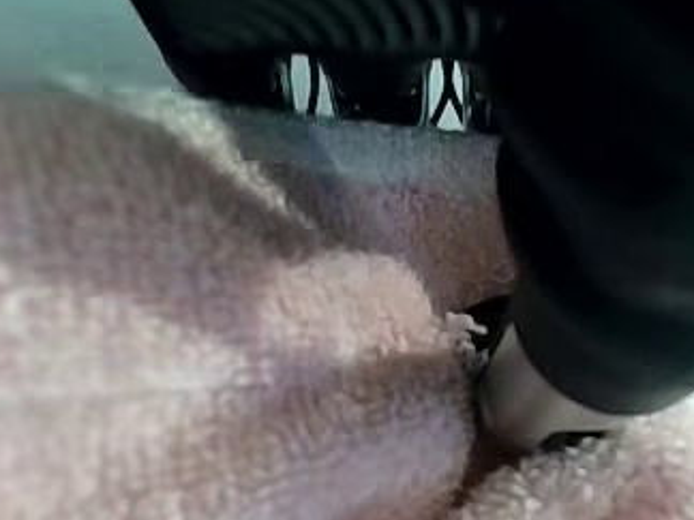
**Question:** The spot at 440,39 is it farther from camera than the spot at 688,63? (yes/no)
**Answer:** Yes.

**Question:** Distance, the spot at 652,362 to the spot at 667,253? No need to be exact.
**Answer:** 2 cm.

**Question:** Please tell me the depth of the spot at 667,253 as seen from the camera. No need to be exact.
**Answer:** 7 cm.

